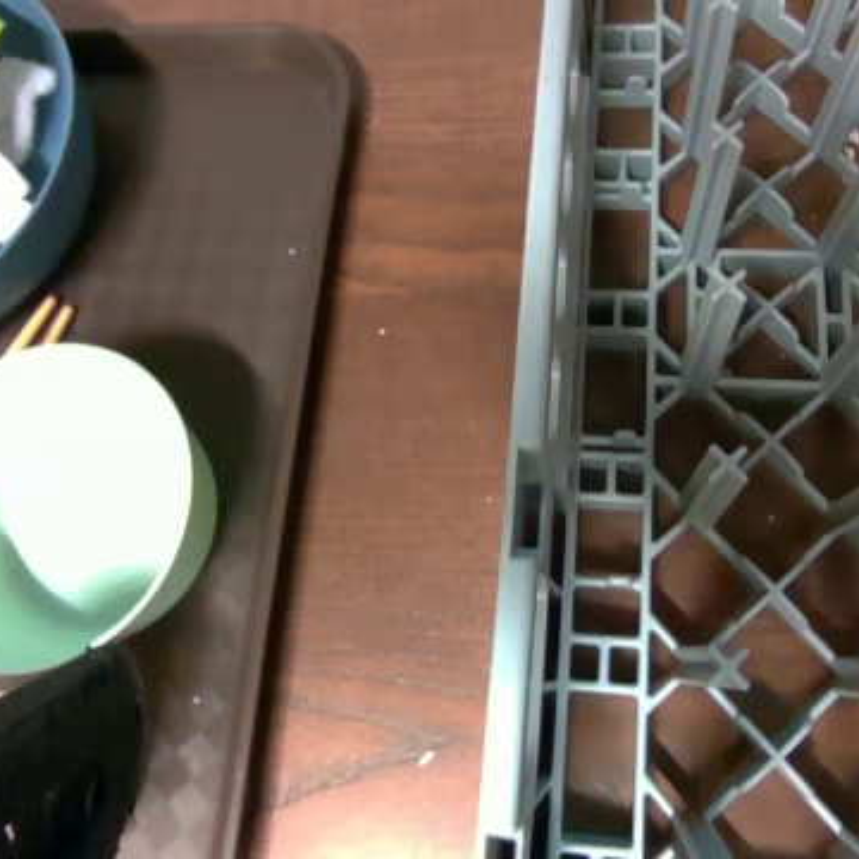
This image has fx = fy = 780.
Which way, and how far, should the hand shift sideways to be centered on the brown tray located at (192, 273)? That's 15 cm left.
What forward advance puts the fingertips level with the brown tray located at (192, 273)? About 28 cm along the axis.
